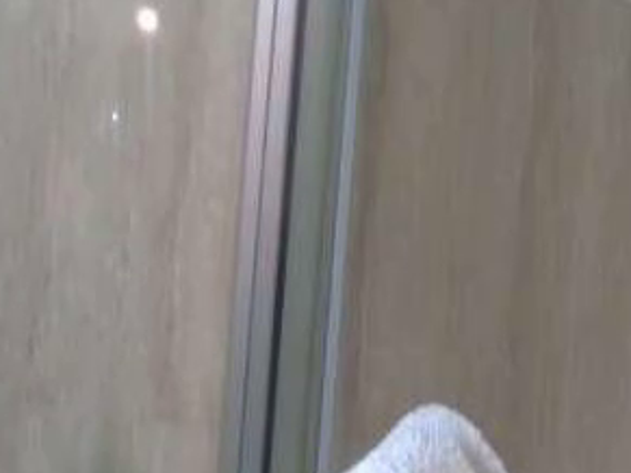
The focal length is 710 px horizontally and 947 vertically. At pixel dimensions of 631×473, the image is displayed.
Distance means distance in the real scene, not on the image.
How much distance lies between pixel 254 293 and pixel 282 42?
264 mm

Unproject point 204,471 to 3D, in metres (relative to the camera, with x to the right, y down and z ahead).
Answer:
(-0.150, 0.243, 0.968)

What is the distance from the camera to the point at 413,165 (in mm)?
1046

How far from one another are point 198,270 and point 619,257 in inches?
25.45

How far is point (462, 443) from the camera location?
186 millimetres

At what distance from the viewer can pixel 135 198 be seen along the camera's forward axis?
38.98 inches

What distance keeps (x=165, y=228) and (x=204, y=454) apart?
0.237 metres

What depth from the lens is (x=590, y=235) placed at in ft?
3.515

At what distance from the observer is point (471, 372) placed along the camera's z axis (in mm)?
1031

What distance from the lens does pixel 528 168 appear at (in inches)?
42.07

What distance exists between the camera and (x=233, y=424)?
0.944 metres

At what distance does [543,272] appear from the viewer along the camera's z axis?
1.058 meters

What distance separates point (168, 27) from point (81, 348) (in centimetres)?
34.5

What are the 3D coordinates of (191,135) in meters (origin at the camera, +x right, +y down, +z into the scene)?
(-0.165, -0.101, 1.007)

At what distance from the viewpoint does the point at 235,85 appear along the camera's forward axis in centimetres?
102.1

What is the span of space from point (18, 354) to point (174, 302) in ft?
0.666

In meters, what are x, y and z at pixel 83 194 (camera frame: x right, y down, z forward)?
(-0.303, -0.039, 0.982)

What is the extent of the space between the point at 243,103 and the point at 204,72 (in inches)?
2.35
